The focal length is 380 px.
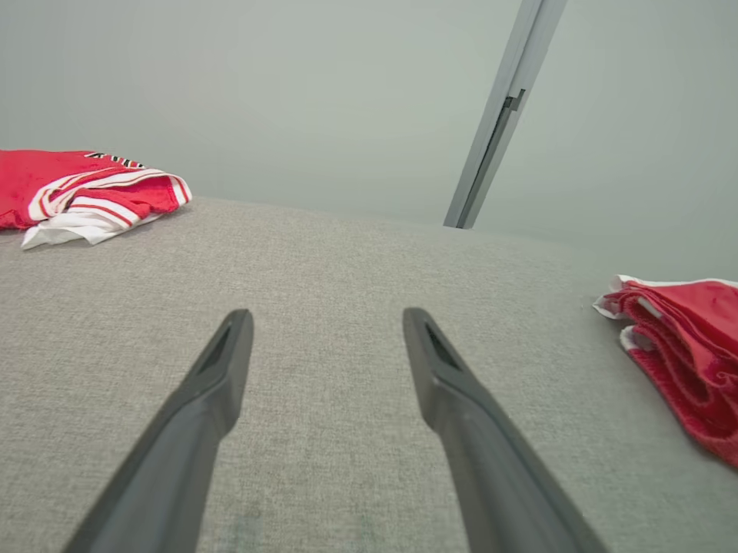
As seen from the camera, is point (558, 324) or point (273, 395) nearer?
point (273, 395)

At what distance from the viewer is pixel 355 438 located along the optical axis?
0.185 m

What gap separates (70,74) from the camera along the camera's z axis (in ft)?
1.843

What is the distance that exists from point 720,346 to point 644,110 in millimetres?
616

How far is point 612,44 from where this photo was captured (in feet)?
2.094

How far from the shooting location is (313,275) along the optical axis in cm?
29.6

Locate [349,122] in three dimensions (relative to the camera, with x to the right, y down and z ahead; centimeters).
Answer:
(-3.4, -26.2, 65.4)

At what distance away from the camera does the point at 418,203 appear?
750 mm

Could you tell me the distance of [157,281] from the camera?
25.3 centimetres

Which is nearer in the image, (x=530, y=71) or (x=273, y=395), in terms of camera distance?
(x=273, y=395)

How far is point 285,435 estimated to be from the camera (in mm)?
179

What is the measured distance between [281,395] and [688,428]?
243 mm

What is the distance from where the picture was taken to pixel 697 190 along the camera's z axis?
2.606ft

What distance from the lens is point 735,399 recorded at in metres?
0.220

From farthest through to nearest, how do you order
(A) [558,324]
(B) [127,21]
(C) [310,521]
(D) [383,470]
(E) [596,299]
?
1. (B) [127,21]
2. (E) [596,299]
3. (A) [558,324]
4. (D) [383,470]
5. (C) [310,521]

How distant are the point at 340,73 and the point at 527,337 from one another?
1.710 ft

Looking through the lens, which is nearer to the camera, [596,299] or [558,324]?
[558,324]

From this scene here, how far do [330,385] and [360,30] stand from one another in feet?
1.885

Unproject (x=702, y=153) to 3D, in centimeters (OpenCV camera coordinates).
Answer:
(63.1, -23.4, 75.3)

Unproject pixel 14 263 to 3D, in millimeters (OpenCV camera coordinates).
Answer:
(-253, -10, 245)

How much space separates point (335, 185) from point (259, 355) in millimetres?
541

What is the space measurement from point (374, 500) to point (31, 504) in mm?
141

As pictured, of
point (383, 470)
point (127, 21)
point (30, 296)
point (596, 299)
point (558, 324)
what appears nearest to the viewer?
point (383, 470)
